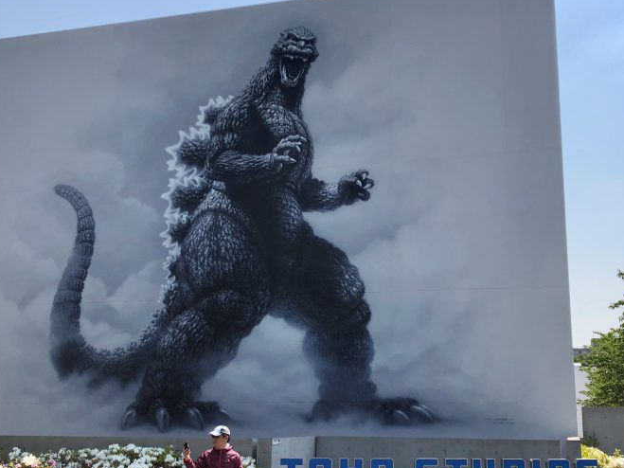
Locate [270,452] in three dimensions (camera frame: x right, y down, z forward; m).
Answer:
(-0.86, 4.51, 14.81)

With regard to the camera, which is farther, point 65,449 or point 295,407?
point 295,407

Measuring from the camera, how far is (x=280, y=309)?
22420mm

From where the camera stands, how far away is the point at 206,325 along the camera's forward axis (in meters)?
23.1

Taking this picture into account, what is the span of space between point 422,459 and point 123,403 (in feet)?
36.0

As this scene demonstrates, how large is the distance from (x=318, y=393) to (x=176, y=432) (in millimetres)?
4722

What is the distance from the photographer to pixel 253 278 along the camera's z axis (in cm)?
2300

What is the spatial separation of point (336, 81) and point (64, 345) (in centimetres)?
1276

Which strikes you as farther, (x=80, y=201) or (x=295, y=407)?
(x=80, y=201)

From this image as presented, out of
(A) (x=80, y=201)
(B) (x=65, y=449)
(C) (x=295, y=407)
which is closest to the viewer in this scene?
(B) (x=65, y=449)

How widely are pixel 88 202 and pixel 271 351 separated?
8.83m

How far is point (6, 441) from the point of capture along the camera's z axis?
58.8 feet

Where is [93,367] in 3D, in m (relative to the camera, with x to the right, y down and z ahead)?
(-7.21, 4.40, 24.03)

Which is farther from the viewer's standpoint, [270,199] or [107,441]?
[270,199]

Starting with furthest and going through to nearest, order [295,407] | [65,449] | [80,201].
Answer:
[80,201]
[295,407]
[65,449]

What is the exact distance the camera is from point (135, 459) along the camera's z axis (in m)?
14.8

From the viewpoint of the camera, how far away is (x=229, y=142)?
24644 mm

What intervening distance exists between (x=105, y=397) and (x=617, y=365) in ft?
63.5

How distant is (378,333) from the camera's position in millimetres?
21470

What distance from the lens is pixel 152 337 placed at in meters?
23.6

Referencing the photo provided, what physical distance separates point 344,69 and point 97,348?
12.4m

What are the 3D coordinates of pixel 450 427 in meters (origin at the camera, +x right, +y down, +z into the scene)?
(3.97, 5.55, 20.29)

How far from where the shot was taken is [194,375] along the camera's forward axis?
22.9m
